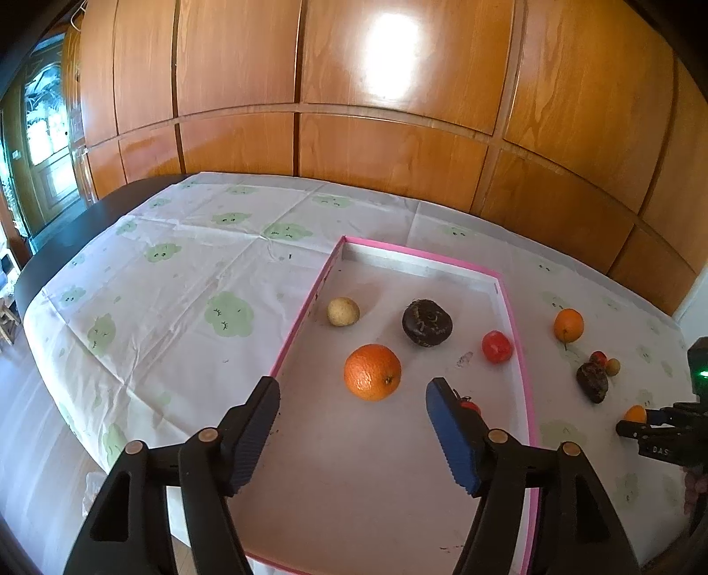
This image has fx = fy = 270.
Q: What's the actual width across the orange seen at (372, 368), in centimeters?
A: That'd be about 3.8 centimeters.
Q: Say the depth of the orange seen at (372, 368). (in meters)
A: It's 0.173 meters away.
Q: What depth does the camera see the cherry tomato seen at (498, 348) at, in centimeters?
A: Its depth is about 21.5 centimeters.
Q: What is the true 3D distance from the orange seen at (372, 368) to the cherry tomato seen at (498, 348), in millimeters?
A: Somewhere around 123 millimeters.
